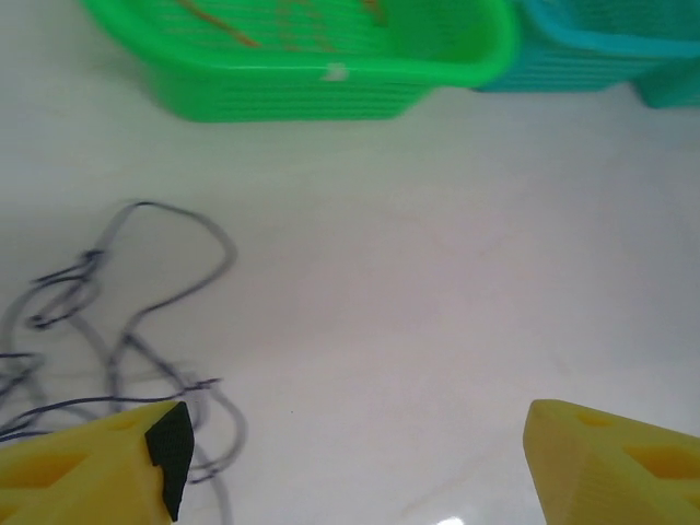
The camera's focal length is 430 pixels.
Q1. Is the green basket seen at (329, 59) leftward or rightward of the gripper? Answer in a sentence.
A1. The side of the gripper that the green basket seen at (329, 59) is on is the left.

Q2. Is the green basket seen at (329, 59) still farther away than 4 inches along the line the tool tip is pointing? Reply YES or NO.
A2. YES

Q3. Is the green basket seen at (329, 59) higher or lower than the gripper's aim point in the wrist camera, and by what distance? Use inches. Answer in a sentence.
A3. According to the wrist camera, the green basket seen at (329, 59) sits relative to the claw's center line at 2.8 inches up.

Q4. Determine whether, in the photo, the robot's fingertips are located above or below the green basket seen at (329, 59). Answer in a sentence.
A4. In the photo, the robot's fingertips are below the green basket seen at (329, 59).

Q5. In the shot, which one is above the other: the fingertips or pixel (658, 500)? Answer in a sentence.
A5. In the shot, the fingertips are above pixel (658, 500).

